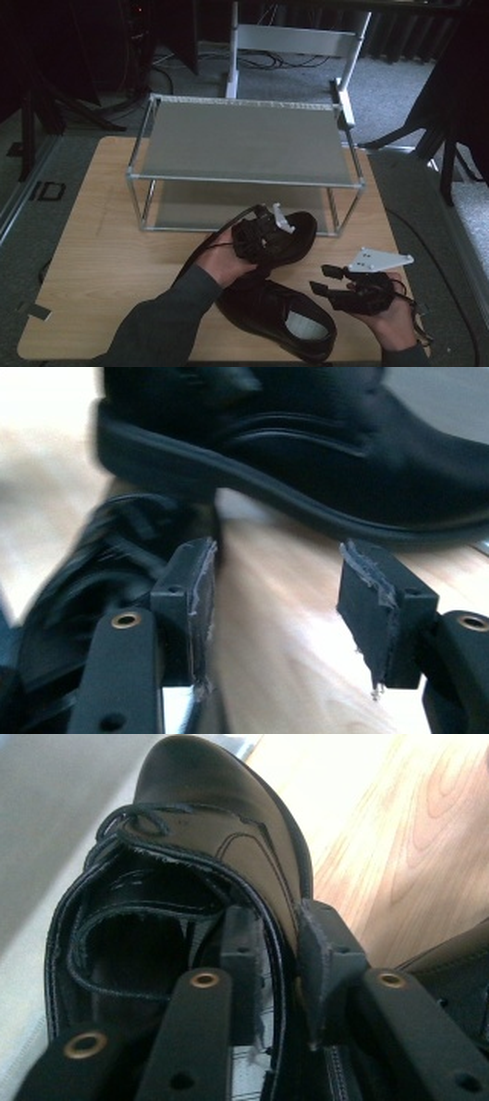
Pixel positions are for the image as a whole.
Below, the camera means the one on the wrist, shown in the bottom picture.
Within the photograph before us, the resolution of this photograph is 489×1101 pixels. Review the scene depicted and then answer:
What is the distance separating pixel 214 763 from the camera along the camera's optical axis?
0.625 ft

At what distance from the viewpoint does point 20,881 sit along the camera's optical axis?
0.871ft

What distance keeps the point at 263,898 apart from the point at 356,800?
0.641 feet

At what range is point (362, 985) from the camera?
0.073 m

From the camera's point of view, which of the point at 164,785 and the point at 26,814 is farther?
the point at 26,814

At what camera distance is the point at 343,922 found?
0.093m

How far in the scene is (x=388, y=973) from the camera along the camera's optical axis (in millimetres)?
77

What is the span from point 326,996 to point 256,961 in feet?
0.062

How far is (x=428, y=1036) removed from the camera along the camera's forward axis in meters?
0.057

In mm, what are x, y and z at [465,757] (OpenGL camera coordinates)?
(170, 123, -251)

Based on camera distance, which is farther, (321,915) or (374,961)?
(374,961)

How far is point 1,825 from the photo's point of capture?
28.1 centimetres

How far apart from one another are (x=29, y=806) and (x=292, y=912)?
0.906ft

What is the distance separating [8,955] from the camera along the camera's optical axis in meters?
0.250

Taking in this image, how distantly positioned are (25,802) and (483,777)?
0.370 metres

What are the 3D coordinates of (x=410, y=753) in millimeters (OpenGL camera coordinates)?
(130, 129, -258)

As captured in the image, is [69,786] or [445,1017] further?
[69,786]
